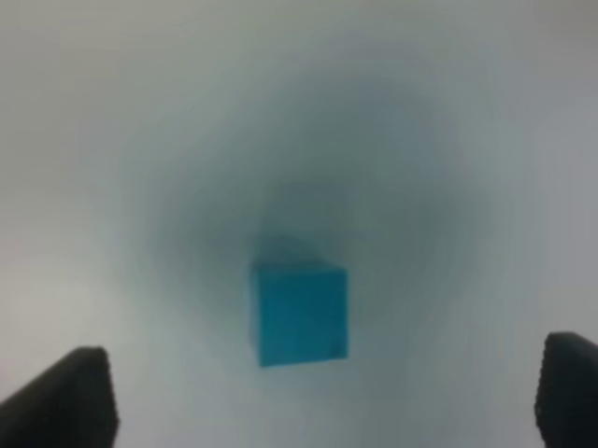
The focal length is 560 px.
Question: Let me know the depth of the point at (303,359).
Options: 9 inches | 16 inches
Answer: 9 inches

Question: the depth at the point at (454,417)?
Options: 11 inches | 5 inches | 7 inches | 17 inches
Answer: 11 inches

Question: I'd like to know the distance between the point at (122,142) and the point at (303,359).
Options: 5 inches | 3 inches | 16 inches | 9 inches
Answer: 5 inches

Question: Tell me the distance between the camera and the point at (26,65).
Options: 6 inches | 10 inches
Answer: 10 inches

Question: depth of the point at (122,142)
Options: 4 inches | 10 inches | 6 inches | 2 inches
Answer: 10 inches

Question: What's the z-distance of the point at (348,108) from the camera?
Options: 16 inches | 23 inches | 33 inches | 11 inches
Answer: 11 inches

